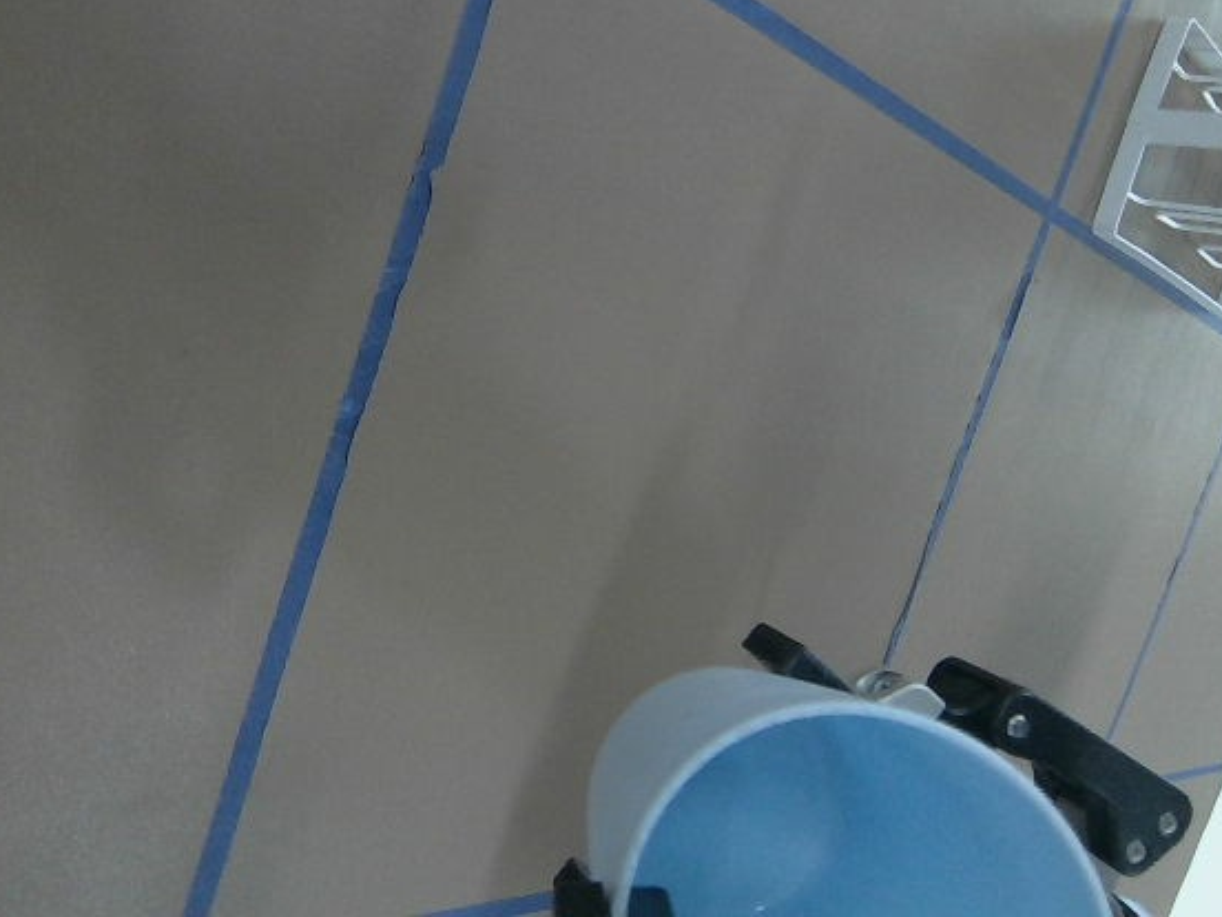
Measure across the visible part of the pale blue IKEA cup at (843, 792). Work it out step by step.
Real size ≈ 9.2 cm
Opposite edges: (589, 792), (1039, 792)
Size in pixels = 1039 − 589 = 450 px
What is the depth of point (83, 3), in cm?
26.4
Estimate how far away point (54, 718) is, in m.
0.310
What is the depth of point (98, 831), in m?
0.328
